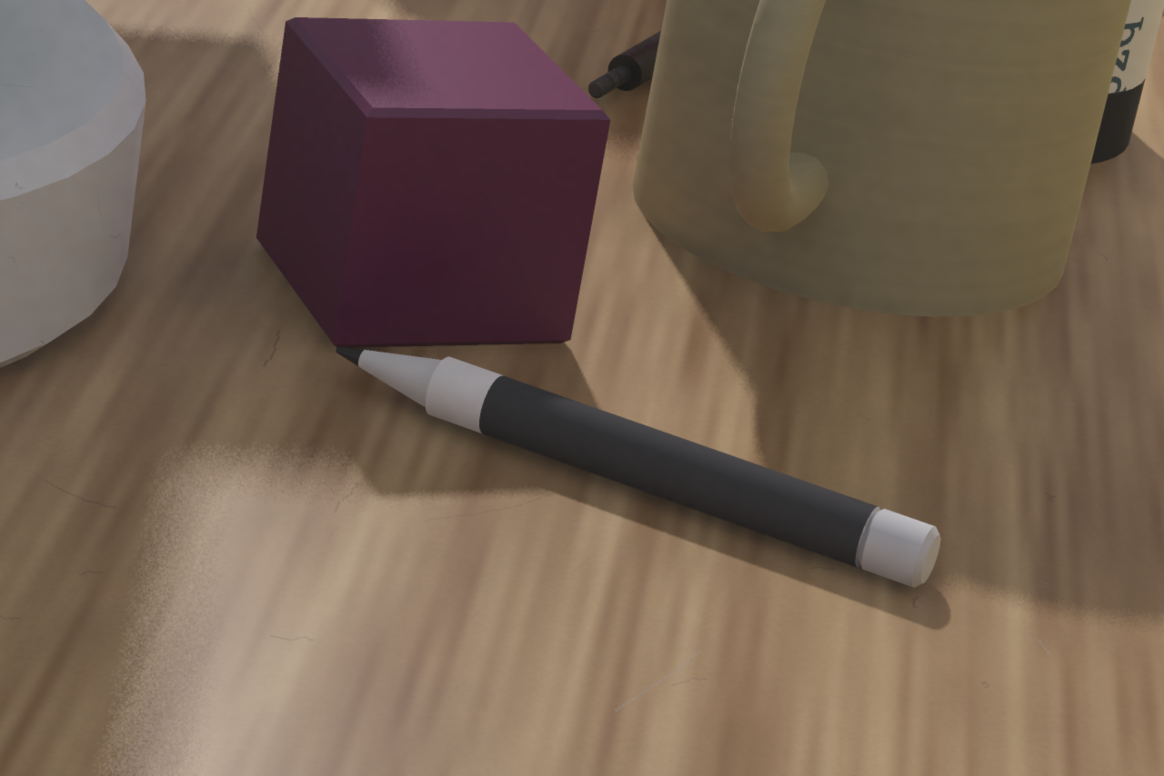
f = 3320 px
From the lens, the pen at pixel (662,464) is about 49 centimetres away.
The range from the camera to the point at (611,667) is 45 centimetres.
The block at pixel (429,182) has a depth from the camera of 52 centimetres.
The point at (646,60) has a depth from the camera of 66 centimetres.
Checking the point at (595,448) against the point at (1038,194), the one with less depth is the point at (595,448).
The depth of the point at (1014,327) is 58 centimetres.
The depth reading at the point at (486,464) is 50 centimetres.
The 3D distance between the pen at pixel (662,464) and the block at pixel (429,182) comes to 6 centimetres.
